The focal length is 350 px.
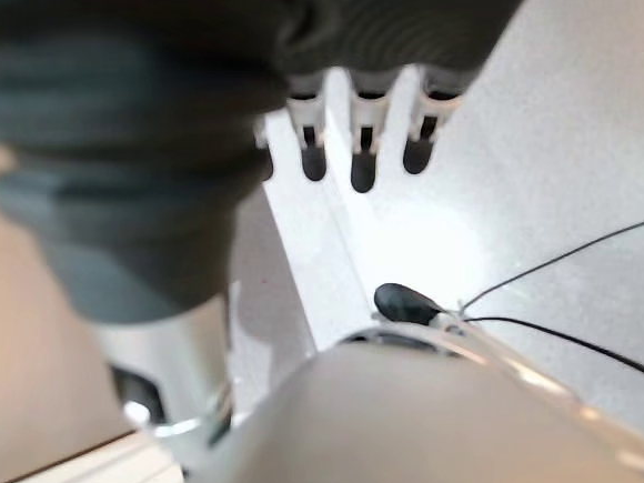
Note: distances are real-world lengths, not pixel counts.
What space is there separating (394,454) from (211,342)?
0.185ft

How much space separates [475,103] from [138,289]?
701 millimetres

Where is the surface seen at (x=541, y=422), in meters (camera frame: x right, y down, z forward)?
(0.071, 0.059, 0.111)

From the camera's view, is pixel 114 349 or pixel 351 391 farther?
pixel 351 391

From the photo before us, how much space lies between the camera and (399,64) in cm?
8.4

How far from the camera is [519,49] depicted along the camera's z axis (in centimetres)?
63.7

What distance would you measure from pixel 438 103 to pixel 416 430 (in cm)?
11.1

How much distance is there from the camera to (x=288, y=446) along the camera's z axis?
89 mm

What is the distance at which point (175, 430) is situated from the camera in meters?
0.08

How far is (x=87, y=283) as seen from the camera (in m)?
0.06

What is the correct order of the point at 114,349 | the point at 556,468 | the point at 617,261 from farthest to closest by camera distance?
the point at 617,261
the point at 556,468
the point at 114,349

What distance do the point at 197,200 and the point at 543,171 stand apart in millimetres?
660

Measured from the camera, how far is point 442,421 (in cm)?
10.2

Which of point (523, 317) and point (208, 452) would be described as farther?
point (523, 317)

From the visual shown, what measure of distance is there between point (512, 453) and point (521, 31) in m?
0.75

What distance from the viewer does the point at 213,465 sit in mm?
85

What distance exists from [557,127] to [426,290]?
1.112 ft

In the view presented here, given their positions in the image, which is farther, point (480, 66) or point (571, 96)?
point (571, 96)

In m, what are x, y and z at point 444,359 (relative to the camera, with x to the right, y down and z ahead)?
(0.051, 0.049, 0.144)

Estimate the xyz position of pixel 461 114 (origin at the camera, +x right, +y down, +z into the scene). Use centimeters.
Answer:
(24.8, -22.4, 64.7)

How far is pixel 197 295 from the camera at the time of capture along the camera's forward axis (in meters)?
0.07

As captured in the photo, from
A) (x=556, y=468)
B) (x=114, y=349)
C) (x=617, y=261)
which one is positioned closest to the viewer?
(x=114, y=349)

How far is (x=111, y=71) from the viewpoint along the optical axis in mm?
46
